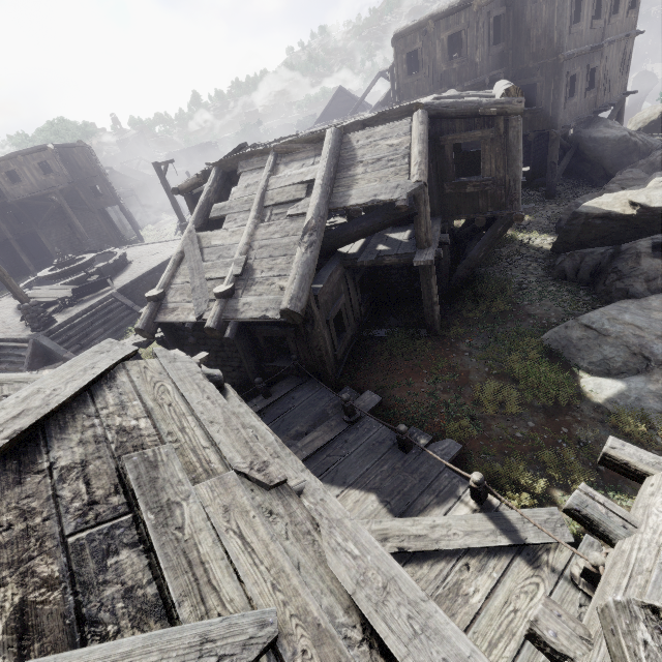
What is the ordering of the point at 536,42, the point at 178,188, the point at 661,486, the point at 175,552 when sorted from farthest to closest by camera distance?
the point at 536,42 > the point at 178,188 > the point at 661,486 > the point at 175,552

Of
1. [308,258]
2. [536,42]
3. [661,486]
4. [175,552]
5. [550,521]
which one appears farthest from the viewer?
[536,42]

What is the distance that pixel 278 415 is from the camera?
27.5ft

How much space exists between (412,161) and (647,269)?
22.2 feet

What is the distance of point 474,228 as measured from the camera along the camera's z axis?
39.3 ft

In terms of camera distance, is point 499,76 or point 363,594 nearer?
point 363,594

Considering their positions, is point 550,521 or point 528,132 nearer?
point 550,521

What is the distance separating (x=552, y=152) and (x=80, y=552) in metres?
21.0

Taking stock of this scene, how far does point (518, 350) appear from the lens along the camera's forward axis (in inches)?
337

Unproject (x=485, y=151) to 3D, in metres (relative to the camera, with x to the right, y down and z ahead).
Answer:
(4.15, -4.82, 8.88)

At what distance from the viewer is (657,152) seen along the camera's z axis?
13391 mm

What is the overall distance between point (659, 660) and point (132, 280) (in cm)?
2000

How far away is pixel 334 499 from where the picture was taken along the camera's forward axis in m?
2.95

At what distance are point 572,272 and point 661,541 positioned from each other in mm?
10458

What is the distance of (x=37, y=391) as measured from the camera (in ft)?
9.78

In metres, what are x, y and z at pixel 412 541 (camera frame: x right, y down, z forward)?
(1.26, 3.26, 5.12)

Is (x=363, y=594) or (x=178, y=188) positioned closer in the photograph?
(x=363, y=594)

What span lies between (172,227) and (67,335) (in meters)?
24.9

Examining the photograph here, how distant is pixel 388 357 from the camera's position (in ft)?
31.3

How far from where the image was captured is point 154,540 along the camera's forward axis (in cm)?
219

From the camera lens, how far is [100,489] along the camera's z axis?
97.6 inches

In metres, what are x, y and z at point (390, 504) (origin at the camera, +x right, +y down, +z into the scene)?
(1.04, 3.02, 5.77)

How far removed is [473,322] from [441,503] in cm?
601
